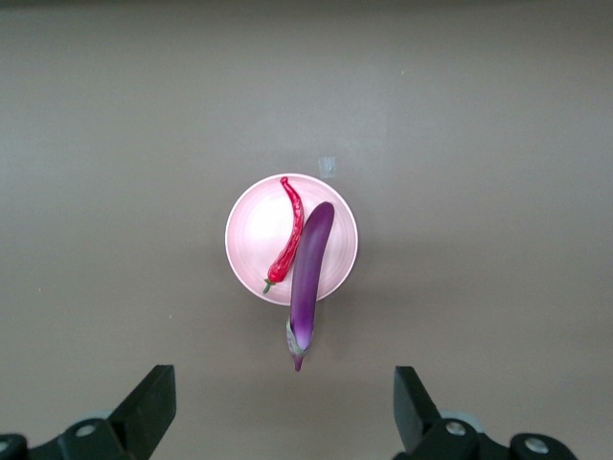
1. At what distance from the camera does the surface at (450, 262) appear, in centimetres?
About 56.7 centimetres.
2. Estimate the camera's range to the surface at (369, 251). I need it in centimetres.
About 57.3 centimetres.
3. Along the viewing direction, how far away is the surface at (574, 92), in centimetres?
About 52.5 centimetres.
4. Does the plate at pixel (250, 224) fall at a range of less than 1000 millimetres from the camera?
Yes.
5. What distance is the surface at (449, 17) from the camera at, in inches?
About 20.5 inches.
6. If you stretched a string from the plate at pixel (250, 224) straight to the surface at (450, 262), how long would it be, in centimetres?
About 31.2 centimetres.
